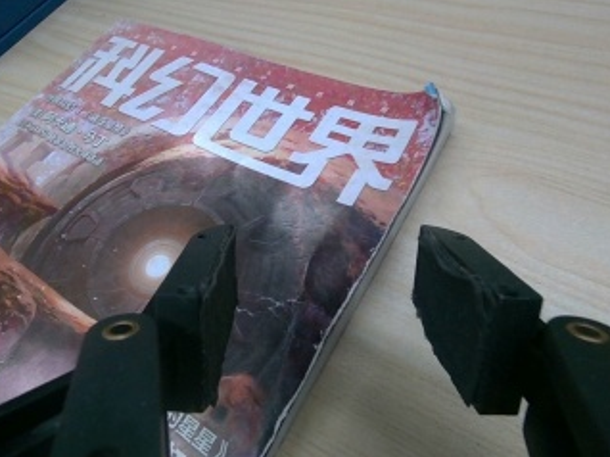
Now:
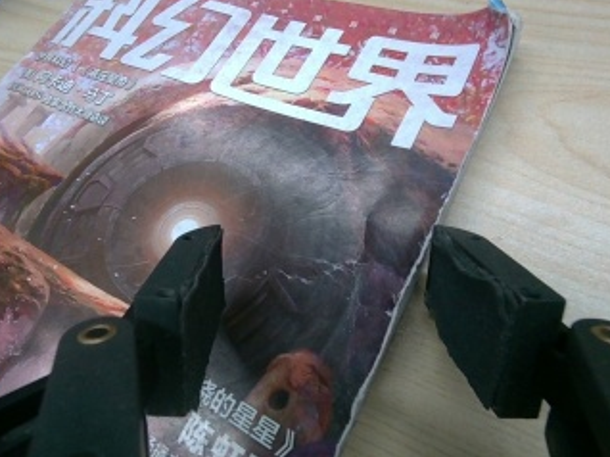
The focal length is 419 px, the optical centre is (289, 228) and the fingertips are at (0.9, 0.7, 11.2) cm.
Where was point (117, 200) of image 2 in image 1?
[103, 233]
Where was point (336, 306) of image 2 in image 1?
[275, 337]
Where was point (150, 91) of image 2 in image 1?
[141, 139]
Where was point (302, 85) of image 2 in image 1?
[270, 144]
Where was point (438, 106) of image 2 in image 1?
[378, 171]
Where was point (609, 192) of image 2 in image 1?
[513, 257]
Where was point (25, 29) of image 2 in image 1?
[40, 71]
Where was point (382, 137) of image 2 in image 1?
[330, 194]
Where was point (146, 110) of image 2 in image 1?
[136, 156]
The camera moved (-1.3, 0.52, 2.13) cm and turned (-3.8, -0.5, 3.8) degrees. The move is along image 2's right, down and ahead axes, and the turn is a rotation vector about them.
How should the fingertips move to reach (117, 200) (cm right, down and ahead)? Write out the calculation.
Match in image 1: (103, 233)
Lens distortion: small
Corrected for the turn = (103, 233) rotated by (3.8, 0.5, -3.8) degrees = (107, 217)
Shift in y = 217 − 200 = 17 px
Pixels from centre = 217 − 228 = -11 px
Depth = (focal length × move down − pixels from centre × move ahead) / shift = (419 × 0.52 − (-11) × 2.13) / 17 = (217.88 − (-23.43)) / 17 = 241.31 / 17 = 14.2 cm
Right of the camera = (x − centre x) × depth / focal length = (117 − 289) × 14.2 / 419 = -5.8 cm
Down from the camera = (y − centre y) × depth / focal length = (200 − 228) × 14.2 / 419 = -0.9 cm
Offset = (right, down, depth) − fingertips = (-5.8, -0.9, 14.2) − (0.9, 0.7, 11.2) = (-6.7, -1.6, 3.0) cm
Between the fingers? no
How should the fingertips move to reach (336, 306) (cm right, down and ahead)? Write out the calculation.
Match in image 1: (275, 337)
Lens distortion: small
Corrected for the turn = (275, 337) rotated by (3.8, 0.5, -3.8) degrees = (285, 308)
Shift in x = 285 − 336 = -51 px
Pixels from centre = 285 − 289 = -4 px
Depth = (focal length × move right − pixels from centre × move ahead) / shift = (419 × (-1.3) − (-4) × 2.13) / (-51) = (-544.7 − (-8.52)) / (-51) = -536.18 / (-51) = 10.5 cm
Right of the camera = (x − centre x) × depth / focal length = (336 − 289) × 10.5 / 419 = 1.2 cm
Down from the camera = (y − centre y) × depth / focal length = (306 − 228) × 10.5 / 419 = 2.0 cm
Offset = (right, down, depth) − fingertips = (1.2, 2.0, 10.5) − (0.9, 0.7, 11.2) = (0.3, 1.3, -0.7) cm
Between the fingers? maybe
